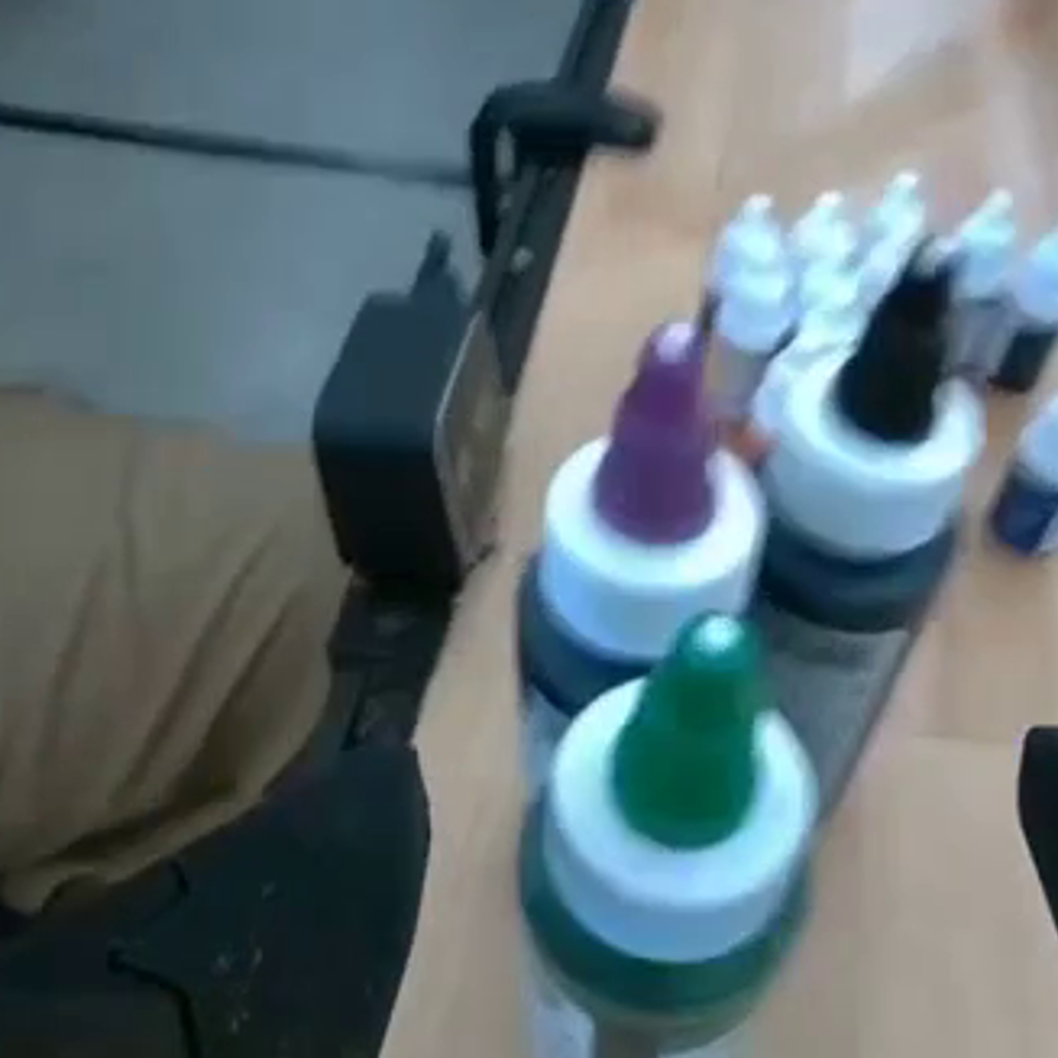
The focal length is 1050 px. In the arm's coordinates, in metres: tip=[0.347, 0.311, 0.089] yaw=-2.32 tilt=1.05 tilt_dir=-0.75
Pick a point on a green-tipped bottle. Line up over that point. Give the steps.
Green-tipped bottle: at (674, 859)
Where the gripper would land: (730, 765)
Gap right in the picture: about -0.006 m
Gap up in the picture: about -0.011 m
Picture right, in the arm's axes = (cos(yaw), sin(yaw)) = (cos(-2.32), sin(-2.32)) = (-0.681, -0.732)
Picture up, in the arm's axes = (-sin(yaw), cos(yaw)) = (0.732, -0.681)
Move = gap right * picture right + gap up * picture up = -0.006 * (-0.681, -0.732) + (-0.011) * (0.732, -0.681) = (-0.004, 0.012) m
New position = tip + move = (0.347, 0.311) + (-0.004, 0.012) = (0.343, 0.323) m
Length of the move = sqrt((-0.004)^2 + 0.012^2) = 0.013 m
Lined up to begin with (within 0.02 m)? 0.013 < 0.02, so yes
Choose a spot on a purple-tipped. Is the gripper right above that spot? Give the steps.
Purple-tipped: at (642, 532)
Where the gripper would land: (730, 765)
Gap right in the picture: about -0.009 m
Gap up in the picture: about 0.027 m
Picture right, in the arm's axes = (cos(yaw), sin(yaw)) = (cos(-2.32), sin(-2.32)) = (-0.681, -0.732)
Picture up, in the arm's axes = (-sin(yaw), cos(yaw)) = (0.732, -0.681)
Move = gap right * picture right + gap up * picture up = -0.009 * (-0.681, -0.732) + 0.027 * (0.732, -0.681) = (0.026, -0.012) m
New position = tip + move = (0.347, 0.311) + (0.026, -0.012) = (0.373, 0.299) m
Length of the move = sqrt(0.026^2 + (-0.012)^2) = 0.029 m
Lined up (within 0.02 m)? 0.029 >= 0.02, so no
